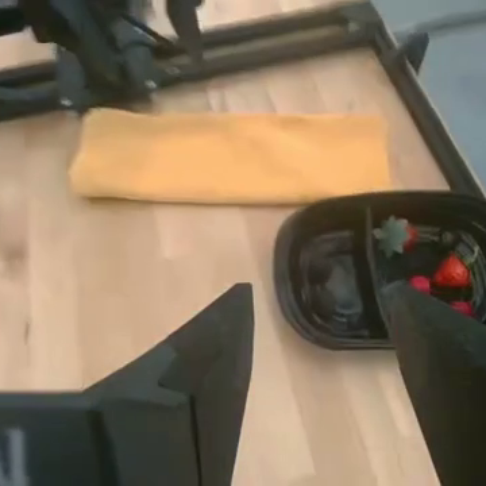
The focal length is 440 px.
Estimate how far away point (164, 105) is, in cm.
53.8
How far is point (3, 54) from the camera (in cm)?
56.6
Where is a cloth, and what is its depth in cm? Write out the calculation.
Location: (215, 157)
Opposite edges: (78, 154), (388, 161)
Apparent span = √((388 - 78)² + (161 - 154)²) = 310 px
Actual span ≈ 35.0 cm
Distance = focal length · actual span / apparent span = 440 · 35.0 / 310 = 49.7 cm
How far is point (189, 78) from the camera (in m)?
0.556
